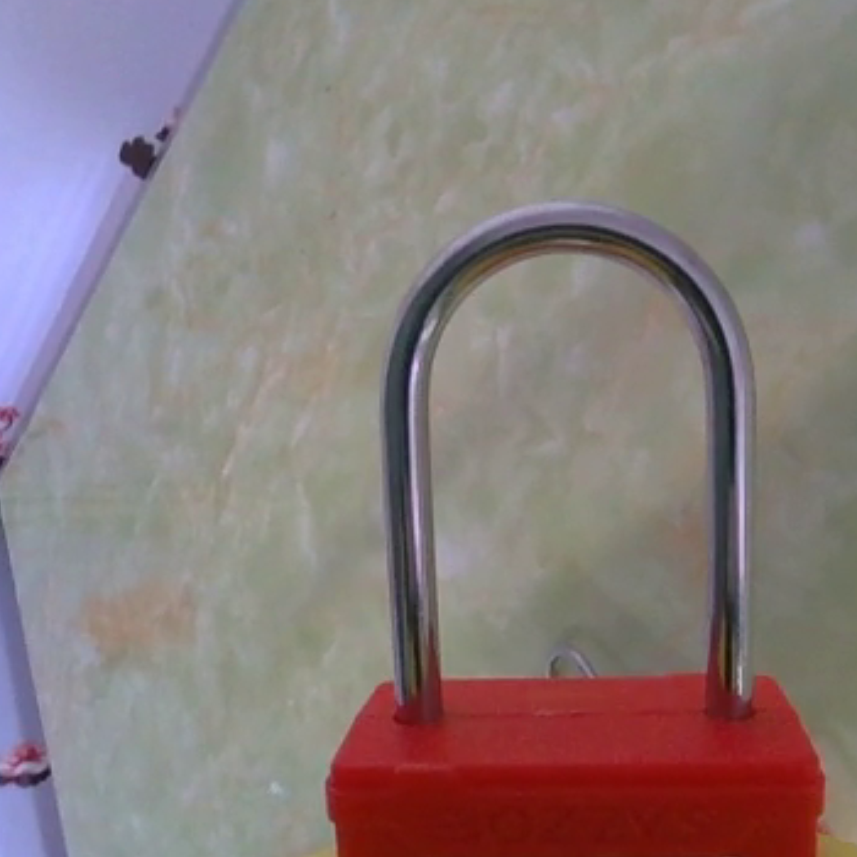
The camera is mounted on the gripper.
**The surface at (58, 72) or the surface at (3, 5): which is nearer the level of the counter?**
surface at (58, 72)

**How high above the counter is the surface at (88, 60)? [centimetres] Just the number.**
4

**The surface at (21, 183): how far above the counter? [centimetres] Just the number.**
5

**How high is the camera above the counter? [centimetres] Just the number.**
23

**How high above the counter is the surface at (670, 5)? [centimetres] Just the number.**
0

